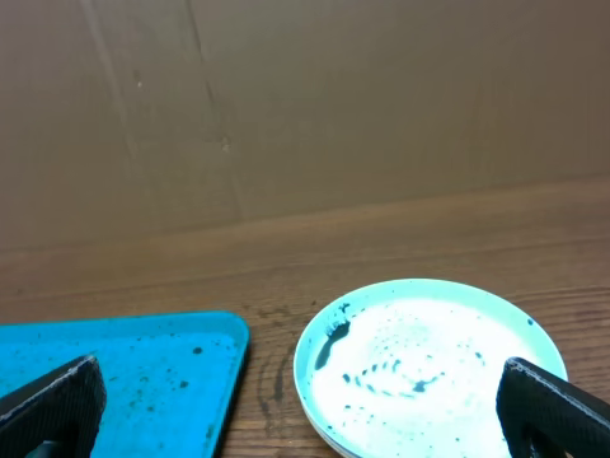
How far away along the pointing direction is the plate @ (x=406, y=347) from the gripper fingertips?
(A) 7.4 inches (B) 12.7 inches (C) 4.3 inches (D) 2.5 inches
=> A
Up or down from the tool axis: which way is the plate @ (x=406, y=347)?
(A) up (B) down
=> B
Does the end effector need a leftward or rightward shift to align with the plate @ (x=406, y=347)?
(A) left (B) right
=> B
